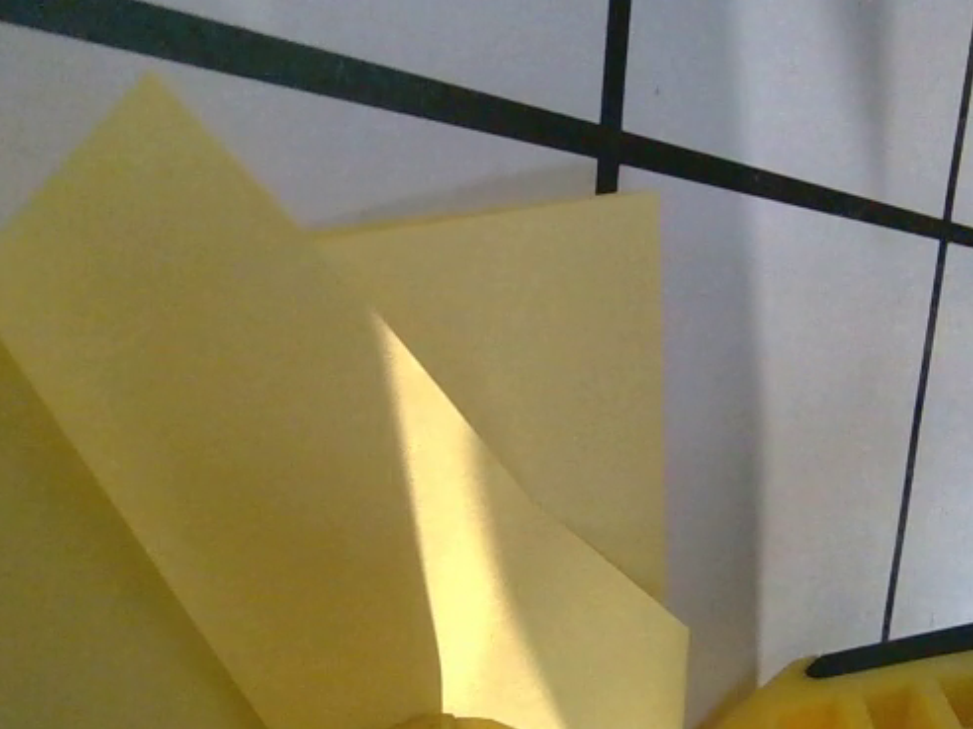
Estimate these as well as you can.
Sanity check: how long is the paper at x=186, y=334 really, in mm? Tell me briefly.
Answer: The overall length of the paper at x=186, y=334 works out to 65 mm.
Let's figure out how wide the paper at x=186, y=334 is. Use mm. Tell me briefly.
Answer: The paper at x=186, y=334 measures 29 mm across.
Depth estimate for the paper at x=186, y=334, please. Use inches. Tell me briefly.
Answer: From where the picture was taken, the paper at x=186, y=334 is about 2.6 in away.
